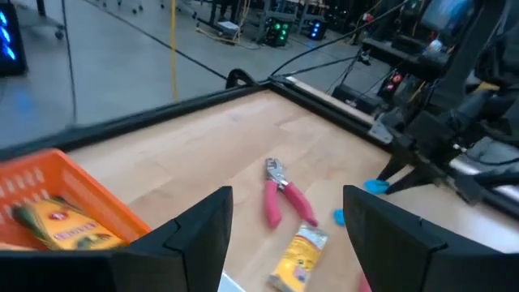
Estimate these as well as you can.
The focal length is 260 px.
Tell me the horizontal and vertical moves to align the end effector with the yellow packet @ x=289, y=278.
right by 1.6 centimeters, down by 15.0 centimeters
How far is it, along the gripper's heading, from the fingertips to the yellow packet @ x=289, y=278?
~10.0 centimeters
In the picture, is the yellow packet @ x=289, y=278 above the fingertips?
no
